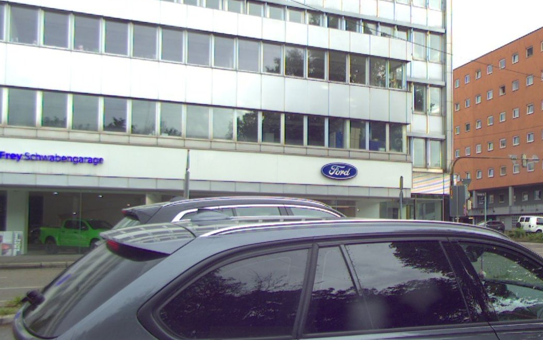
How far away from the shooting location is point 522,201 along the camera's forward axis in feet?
224

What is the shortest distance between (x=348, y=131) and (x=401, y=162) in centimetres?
350

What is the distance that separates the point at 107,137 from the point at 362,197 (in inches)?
597

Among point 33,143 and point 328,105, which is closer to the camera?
point 33,143

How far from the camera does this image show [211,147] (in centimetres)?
2532

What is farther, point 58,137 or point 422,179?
point 422,179

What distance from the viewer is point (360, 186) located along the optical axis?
27.4 meters

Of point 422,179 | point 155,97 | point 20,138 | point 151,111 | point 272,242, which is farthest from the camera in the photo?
point 422,179

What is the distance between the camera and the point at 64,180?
2352 cm

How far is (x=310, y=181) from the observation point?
87.4 ft

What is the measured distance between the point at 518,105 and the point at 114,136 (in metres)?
63.5

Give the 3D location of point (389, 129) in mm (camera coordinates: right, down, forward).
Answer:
(6786, -2218, 28376)

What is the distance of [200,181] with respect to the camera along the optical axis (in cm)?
2510

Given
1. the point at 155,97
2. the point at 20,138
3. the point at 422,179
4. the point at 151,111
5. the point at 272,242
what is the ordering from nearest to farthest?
the point at 272,242
the point at 20,138
the point at 155,97
the point at 151,111
the point at 422,179

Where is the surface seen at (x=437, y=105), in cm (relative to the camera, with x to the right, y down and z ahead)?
(1136, -428, 3383)

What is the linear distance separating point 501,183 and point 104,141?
67594 mm

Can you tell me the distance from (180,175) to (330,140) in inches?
331

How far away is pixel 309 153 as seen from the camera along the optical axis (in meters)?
26.7

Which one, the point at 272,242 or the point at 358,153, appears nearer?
the point at 272,242

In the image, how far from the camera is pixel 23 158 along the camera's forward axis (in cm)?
2308

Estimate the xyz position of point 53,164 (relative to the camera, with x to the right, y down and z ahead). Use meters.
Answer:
(-9.47, -0.17, 23.37)

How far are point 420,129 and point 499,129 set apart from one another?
4799cm

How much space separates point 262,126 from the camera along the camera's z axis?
30.1 meters
